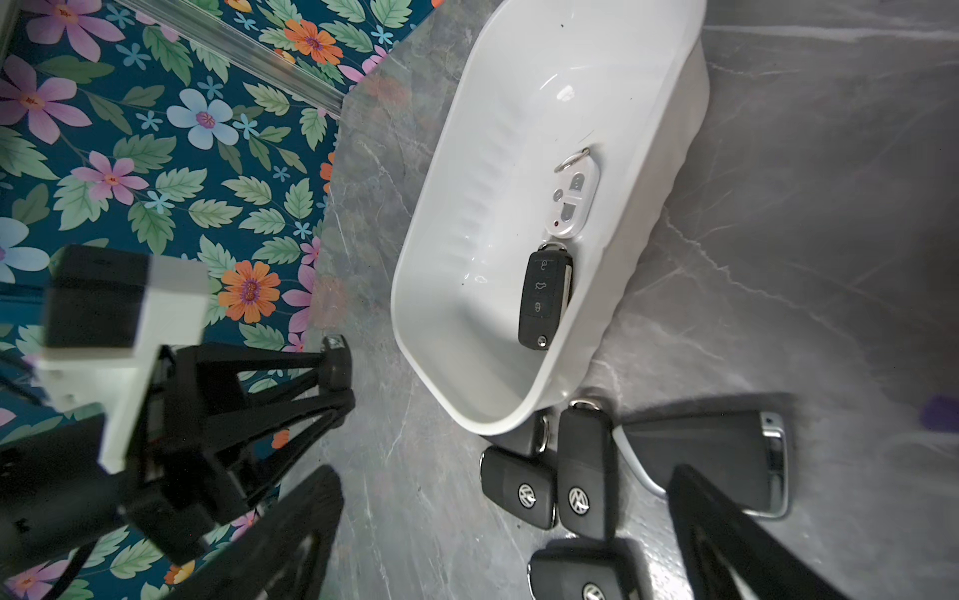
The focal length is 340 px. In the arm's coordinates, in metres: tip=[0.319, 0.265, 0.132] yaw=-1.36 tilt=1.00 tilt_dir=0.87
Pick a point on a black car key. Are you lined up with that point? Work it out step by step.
Black car key: at (517, 482)
Going straight down, the gripper lands at: (643, 444)
Error right in the image ≈ -0.080 m
Error up in the image ≈ -0.029 m
Image right, in the arm's axes = (cos(yaw), sin(yaw)) = (cos(-1.36), sin(-1.36)) = (0.209, -0.978)
Image up, in the arm's axes = (-sin(yaw), cos(yaw)) = (0.978, 0.209)
Move = error right * image right + error up * image up = -0.080 * (0.209, -0.978) + (-0.029) * (0.978, 0.209) = (-0.045, 0.072) m
Target = tip + move = (0.319, 0.265) + (-0.045, 0.072) = (0.274, 0.337) m
Distance to move = sqrt((-0.045)^2 + 0.072^2) = 0.085 m
Lined up (within 0.02 m)? 0.085 >= 0.02, so no
